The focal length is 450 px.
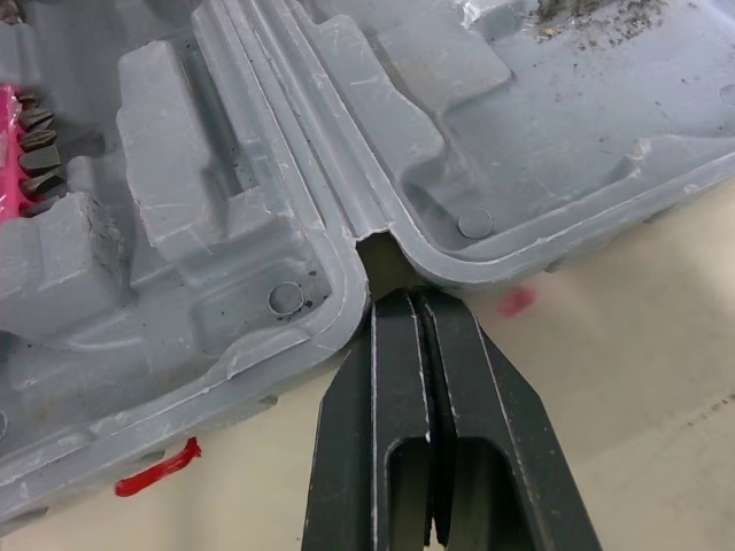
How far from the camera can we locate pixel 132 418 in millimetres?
81

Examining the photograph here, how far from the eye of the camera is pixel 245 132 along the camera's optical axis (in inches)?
4.42

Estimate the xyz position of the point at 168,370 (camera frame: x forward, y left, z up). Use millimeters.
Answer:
(103, 46, -22)

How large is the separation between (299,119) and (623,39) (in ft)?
0.31

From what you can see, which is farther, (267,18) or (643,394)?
(267,18)

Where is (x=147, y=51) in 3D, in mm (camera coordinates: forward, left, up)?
(128, 63, 64)

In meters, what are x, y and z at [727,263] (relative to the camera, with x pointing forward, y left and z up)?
(0.105, -0.086, 0.002)

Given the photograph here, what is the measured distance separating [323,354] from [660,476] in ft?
0.25

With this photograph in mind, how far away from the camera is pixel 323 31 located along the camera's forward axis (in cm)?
12.1

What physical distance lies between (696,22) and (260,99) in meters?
0.12

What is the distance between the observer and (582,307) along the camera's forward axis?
0.11 metres

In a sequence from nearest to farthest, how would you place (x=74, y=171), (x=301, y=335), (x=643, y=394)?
(x=301, y=335)
(x=643, y=394)
(x=74, y=171)

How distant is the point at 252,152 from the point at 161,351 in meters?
0.05

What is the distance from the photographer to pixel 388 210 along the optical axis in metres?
0.09

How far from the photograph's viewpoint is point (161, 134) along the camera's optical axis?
11.5 centimetres

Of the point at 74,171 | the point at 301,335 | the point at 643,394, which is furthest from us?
the point at 74,171

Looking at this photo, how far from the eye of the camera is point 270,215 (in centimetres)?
10.7

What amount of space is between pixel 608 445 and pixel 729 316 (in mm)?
42

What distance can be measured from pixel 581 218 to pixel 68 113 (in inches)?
5.60

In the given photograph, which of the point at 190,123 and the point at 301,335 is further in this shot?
the point at 190,123

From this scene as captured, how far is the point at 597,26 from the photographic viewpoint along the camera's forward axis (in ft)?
0.41

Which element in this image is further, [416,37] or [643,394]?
[416,37]

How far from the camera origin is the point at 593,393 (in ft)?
0.33
